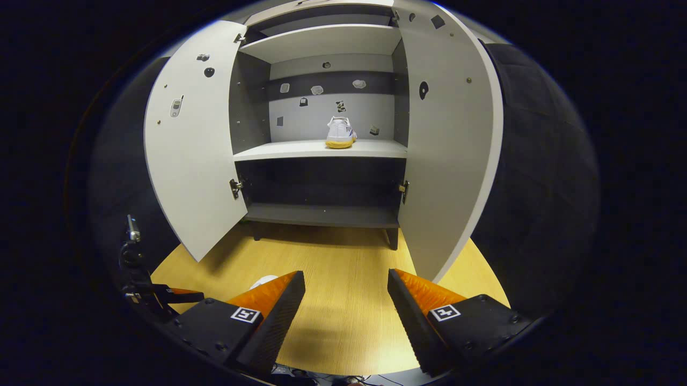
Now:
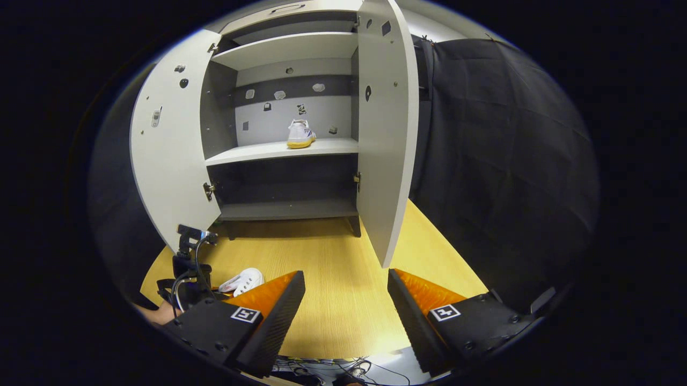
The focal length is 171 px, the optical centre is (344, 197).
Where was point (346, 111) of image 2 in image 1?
[389, 111]
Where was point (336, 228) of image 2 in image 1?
[371, 239]
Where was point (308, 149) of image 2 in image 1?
[349, 150]
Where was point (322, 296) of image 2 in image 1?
[346, 311]
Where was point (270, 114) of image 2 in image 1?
[306, 110]
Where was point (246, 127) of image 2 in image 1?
[281, 122]
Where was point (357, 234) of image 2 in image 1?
[394, 247]
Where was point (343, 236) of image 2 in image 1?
[378, 248]
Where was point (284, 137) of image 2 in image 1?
[322, 135]
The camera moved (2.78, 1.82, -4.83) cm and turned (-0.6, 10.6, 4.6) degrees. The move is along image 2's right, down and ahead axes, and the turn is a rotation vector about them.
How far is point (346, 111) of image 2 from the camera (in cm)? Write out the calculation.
Match in image 1: (389, 111)
Lens distortion: too large to triangulate
Depth ≈ 61.4 cm
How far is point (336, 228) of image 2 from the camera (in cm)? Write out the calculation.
Match in image 1: (371, 239)
Lens distortion: too large to triangulate
Depth ≈ 62.1 cm
